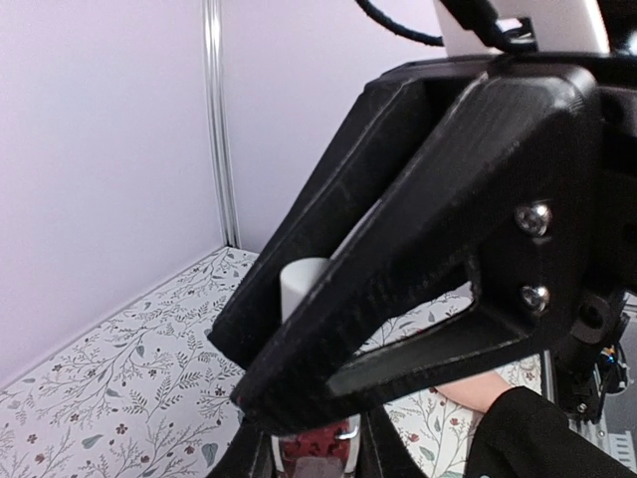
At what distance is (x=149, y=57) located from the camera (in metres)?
0.559

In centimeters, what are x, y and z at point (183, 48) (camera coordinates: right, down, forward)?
(-28.7, -40.6, 62.7)

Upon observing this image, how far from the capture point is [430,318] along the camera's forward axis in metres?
0.533

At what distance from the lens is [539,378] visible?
0.377 meters

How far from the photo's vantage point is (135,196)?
603mm

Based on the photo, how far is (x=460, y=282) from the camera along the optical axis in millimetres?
95

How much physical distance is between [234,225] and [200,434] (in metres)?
0.582

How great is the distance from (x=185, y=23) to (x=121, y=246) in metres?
0.496

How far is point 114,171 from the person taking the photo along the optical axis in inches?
21.70

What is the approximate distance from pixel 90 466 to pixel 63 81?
0.565m

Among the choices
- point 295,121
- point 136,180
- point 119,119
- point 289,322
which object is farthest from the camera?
point 295,121

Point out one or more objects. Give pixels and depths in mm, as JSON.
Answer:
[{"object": "sleeve", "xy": [532, 433], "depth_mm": 260}, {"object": "dark-red bottle", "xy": [315, 448], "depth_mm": 66}, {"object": "white cap", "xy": [302, 286], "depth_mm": 65}]

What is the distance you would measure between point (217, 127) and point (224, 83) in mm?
108

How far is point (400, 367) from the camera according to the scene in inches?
2.56

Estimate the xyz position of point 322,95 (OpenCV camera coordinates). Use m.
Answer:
(0.016, -0.274, 0.630)

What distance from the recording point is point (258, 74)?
0.674 metres

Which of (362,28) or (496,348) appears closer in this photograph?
(496,348)

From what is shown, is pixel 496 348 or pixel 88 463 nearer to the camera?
pixel 496 348
